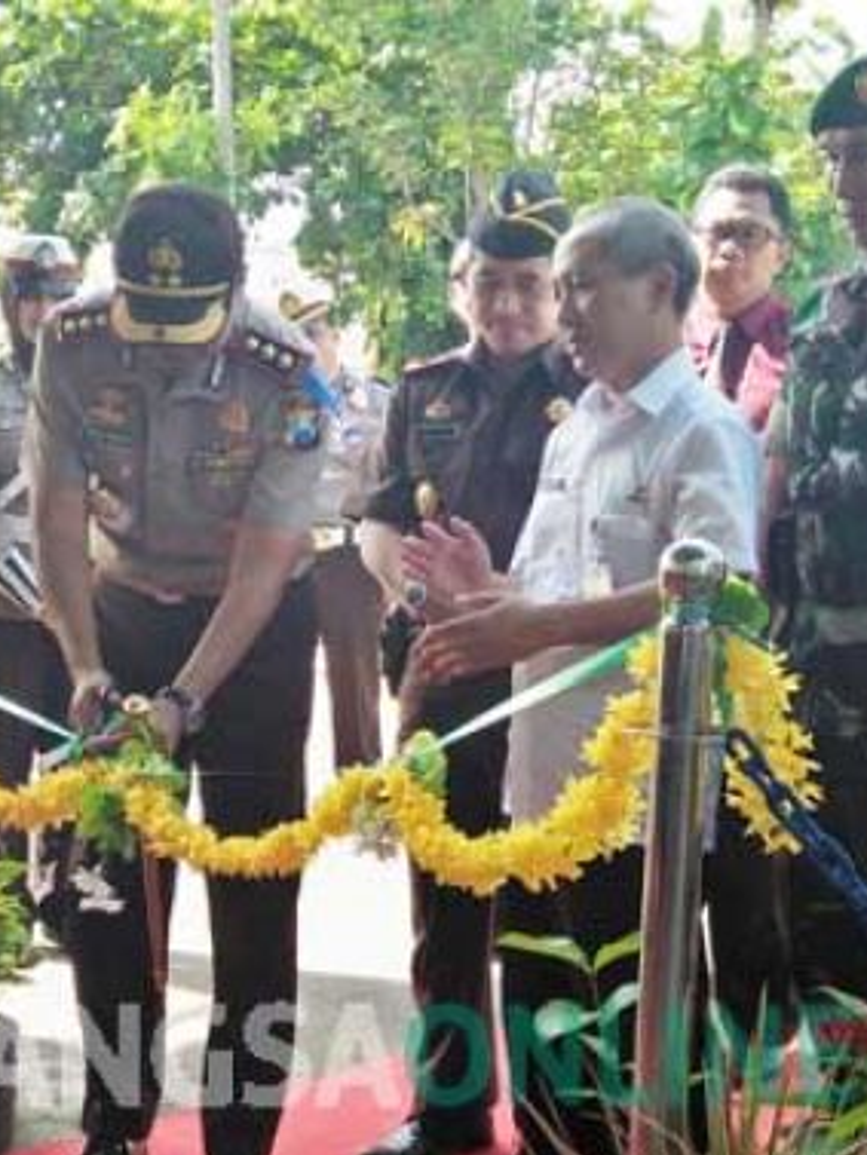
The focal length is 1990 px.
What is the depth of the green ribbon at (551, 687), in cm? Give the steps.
Edges: (437, 739), (636, 646)
Physical size ≈ 29.8 cm
Size in the image = √((636 - 437)² + (739 - 646)²) = 220 px
Depth = focal length × physical size / size in the image = 1990 × 29.8 / 220 = 269.6 cm
